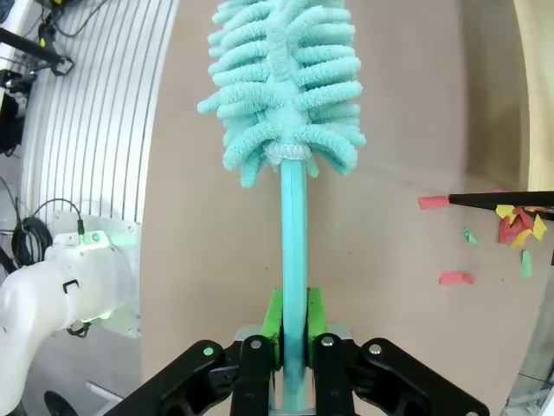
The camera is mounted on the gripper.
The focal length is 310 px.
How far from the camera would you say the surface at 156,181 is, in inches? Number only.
15.5

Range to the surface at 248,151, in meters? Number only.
0.111

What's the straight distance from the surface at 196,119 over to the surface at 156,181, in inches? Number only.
3.9

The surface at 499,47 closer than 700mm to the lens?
Yes

